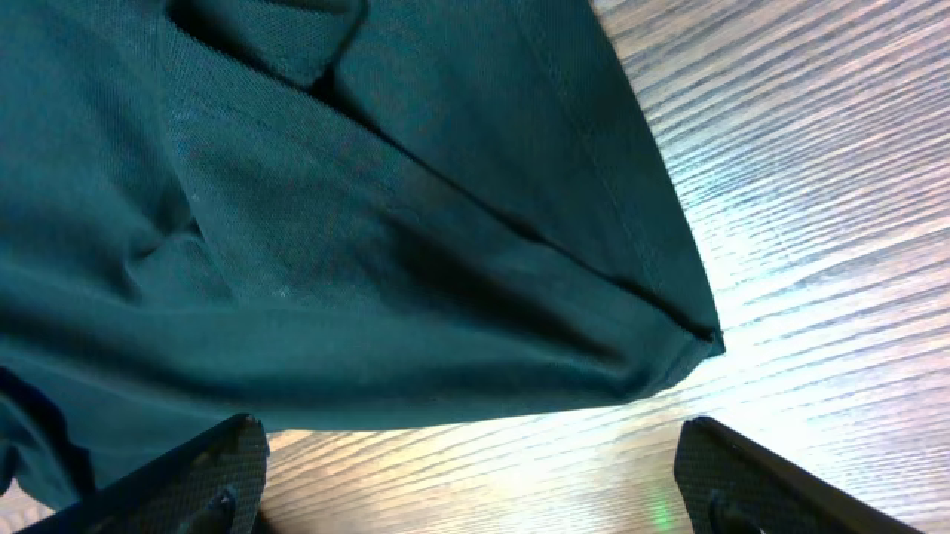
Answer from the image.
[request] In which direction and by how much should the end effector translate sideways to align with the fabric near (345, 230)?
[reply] Close to 4.8 centimeters to the left.
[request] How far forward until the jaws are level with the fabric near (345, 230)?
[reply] Around 9.9 centimeters to go.
